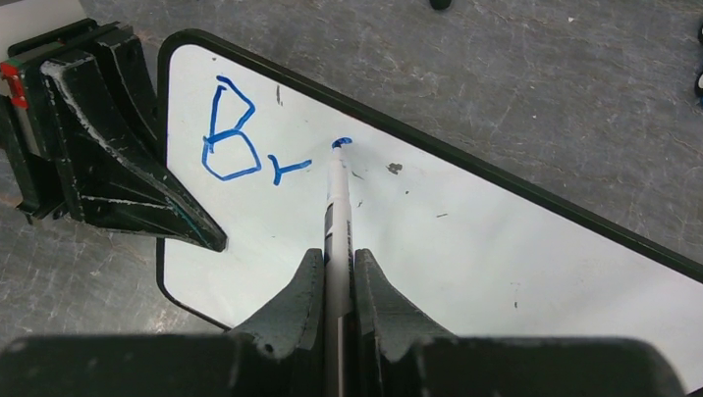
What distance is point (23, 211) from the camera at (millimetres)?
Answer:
219 millimetres
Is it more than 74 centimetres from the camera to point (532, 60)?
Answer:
nope
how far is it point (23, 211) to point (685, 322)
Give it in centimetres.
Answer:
32.5 centimetres
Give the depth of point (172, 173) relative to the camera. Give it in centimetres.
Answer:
23.0 centimetres
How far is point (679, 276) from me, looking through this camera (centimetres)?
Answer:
17.1 centimetres
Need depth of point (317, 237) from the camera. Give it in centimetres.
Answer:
22.4 centimetres
